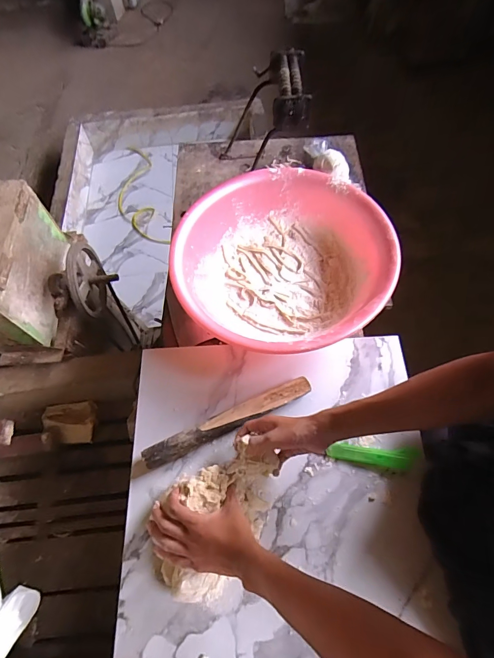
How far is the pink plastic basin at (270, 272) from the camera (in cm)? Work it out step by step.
Endpoints: (168, 260), (401, 260)
Actual size ≈ 46.8 cm
Size in the image = 401 - 168 = 233 px
Focal length ≈ 370 px
Distance = focal length · actual size / size in the image = 370 · 46.8 / 233 = 74.3 cm
